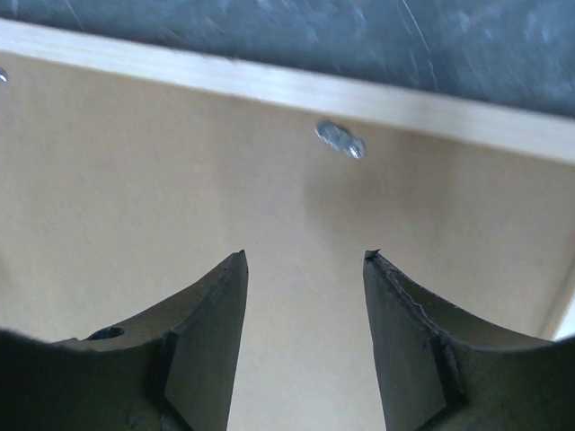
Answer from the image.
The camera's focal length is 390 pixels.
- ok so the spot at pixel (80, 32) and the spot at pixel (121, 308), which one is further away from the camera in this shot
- The spot at pixel (121, 308).
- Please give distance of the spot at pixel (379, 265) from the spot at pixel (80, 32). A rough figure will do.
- Approx. 0.19 m.
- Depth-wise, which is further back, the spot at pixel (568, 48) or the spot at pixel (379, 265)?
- The spot at pixel (568, 48).
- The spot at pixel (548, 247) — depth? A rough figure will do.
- Approx. 0.17 m.
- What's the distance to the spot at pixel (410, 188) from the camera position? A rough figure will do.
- Approx. 0.18 m.
